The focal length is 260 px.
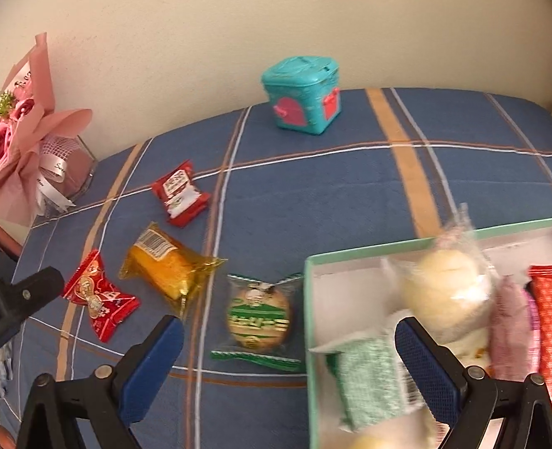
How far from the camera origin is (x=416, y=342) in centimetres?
7.7

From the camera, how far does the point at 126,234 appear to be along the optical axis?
30.1 cm

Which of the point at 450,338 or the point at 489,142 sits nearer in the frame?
the point at 450,338

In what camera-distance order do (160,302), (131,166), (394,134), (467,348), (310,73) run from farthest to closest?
(131,166)
(394,134)
(310,73)
(160,302)
(467,348)

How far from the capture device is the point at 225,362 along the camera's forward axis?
0.18 metres

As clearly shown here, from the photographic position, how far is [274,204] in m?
0.26

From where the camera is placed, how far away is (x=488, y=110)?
275 mm

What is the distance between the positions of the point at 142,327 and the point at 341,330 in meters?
0.19

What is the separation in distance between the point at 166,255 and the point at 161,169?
7.93 inches

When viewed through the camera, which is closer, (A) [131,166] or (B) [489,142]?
(B) [489,142]

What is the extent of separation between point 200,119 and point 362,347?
46.9cm

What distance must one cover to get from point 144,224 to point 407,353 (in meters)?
0.32

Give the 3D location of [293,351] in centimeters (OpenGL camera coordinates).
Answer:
(1.2, -9.6, -17.6)

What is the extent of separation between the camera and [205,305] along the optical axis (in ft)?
0.72

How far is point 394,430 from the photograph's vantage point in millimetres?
121

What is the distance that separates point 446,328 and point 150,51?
0.55m

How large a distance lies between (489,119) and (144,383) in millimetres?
472

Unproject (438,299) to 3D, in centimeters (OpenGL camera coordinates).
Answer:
(9.8, -4.4, -12.7)

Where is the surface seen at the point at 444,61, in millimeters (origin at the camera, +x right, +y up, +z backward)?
(287, 293, -308)

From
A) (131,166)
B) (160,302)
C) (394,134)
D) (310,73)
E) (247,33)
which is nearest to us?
(160,302)

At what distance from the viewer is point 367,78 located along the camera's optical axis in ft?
1.21

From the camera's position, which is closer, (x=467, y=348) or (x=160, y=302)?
(x=467, y=348)

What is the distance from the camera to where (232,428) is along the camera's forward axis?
15.1cm
